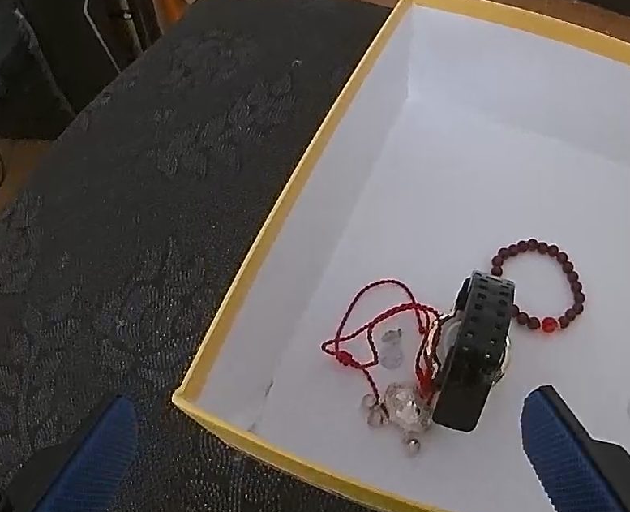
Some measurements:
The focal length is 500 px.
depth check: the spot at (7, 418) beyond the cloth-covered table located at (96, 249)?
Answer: No.
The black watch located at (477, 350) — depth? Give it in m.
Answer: 0.219 m.
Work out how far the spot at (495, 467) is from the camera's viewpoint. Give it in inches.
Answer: 9.5 in.
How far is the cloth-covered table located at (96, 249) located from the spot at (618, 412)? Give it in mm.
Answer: 370 mm.
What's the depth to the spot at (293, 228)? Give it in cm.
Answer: 24.0 cm.
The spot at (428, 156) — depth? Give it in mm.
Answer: 362 mm.
